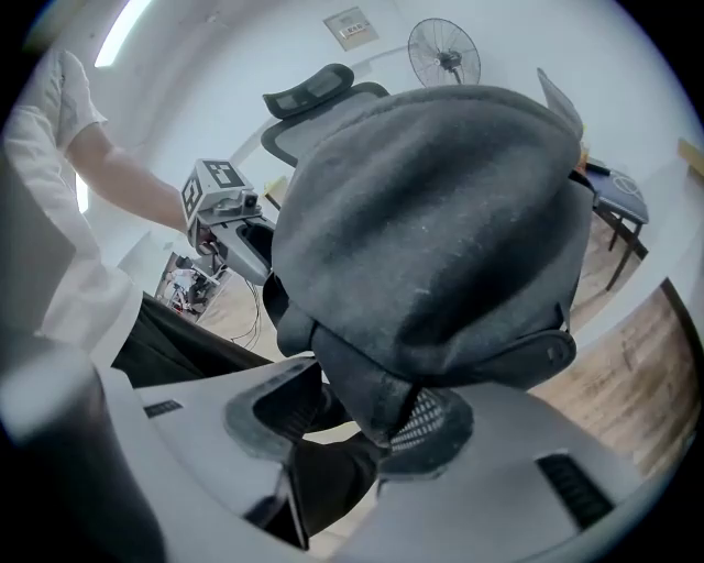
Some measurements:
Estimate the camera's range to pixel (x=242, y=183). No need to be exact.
19 centimeters.

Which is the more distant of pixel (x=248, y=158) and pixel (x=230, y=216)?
Pixel (x=248, y=158).

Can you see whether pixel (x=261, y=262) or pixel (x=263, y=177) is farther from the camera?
Pixel (x=263, y=177).

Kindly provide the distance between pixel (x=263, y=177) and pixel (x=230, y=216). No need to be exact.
280 centimeters.

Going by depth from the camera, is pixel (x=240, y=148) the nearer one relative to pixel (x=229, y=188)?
No.

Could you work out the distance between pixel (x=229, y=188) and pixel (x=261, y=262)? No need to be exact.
11 centimeters.

